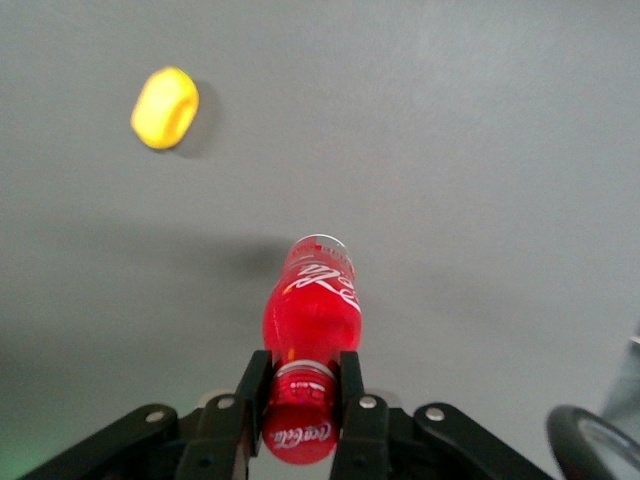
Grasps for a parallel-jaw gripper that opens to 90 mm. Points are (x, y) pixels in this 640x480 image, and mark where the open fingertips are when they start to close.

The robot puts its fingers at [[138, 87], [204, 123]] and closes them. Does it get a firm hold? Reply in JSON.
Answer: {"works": true}

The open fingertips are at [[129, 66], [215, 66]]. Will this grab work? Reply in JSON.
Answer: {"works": false, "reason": "slips"}

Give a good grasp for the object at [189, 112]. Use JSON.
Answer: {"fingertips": [[135, 95], [202, 126]]}

